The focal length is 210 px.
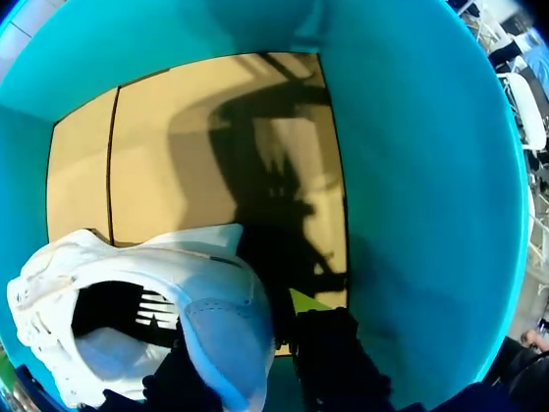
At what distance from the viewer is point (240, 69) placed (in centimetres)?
15.9

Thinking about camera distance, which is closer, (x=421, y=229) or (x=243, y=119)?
(x=421, y=229)

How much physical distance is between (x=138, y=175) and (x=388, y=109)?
0.622 ft

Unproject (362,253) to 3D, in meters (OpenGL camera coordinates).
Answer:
(0.062, -0.033, -0.133)

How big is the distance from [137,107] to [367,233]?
228 millimetres

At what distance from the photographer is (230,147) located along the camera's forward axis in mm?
156

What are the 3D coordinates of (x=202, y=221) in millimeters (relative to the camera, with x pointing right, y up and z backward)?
(-55, -12, -153)

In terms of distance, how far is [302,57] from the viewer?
0.16 m

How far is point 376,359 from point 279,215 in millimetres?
131

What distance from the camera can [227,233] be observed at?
138mm

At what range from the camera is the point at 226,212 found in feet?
0.51

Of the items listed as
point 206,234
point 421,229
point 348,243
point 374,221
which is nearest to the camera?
point 421,229

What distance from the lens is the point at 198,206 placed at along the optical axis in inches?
6.04

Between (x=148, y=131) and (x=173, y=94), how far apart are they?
4.2 centimetres

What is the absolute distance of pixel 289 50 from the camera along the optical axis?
158 mm

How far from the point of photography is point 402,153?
0.267 feet

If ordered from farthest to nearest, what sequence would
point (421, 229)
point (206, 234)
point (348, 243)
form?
point (348, 243) > point (206, 234) > point (421, 229)

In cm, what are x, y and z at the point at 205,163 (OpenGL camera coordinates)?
(-5.4, 3.4, -15.5)

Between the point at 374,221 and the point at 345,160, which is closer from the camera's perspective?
the point at 374,221

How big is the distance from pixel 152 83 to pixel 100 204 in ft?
0.43

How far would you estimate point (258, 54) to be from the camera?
160 millimetres

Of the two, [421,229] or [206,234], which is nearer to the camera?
[421,229]

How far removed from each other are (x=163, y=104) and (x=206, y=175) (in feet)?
0.28
